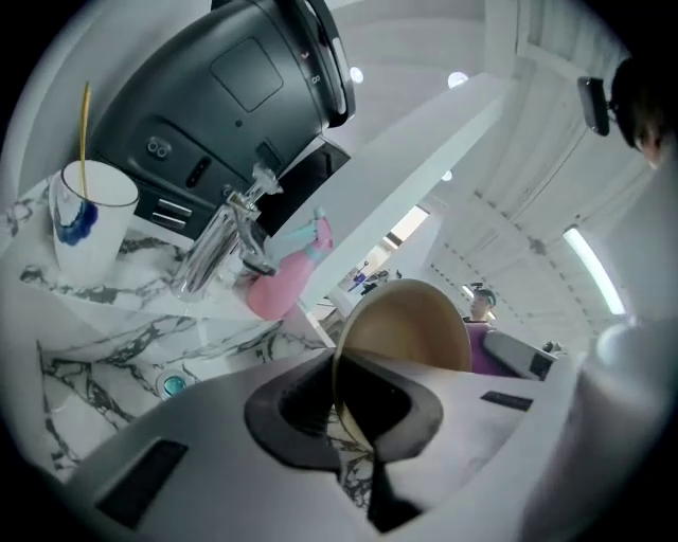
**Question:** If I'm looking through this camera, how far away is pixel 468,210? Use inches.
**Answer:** Roughly 76.9 inches

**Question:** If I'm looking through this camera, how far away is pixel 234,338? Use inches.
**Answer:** Roughly 9.7 inches

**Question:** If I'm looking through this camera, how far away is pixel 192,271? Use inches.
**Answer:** Roughly 6.1 inches

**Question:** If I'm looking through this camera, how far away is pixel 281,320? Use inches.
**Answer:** Roughly 12.5 inches

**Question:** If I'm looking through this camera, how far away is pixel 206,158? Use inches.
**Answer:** Roughly 10.8 inches

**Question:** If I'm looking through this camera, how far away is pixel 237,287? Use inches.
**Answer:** Roughly 10.6 inches

